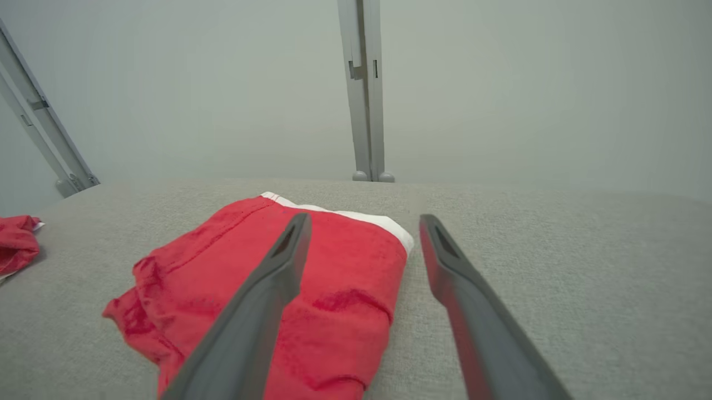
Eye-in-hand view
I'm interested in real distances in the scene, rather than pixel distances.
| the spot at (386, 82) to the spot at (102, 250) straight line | 55.7 cm. |
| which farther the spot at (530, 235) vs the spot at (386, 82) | The spot at (386, 82). |
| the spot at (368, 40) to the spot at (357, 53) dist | 3.4 cm. |
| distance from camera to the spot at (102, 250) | 31.3 cm. |
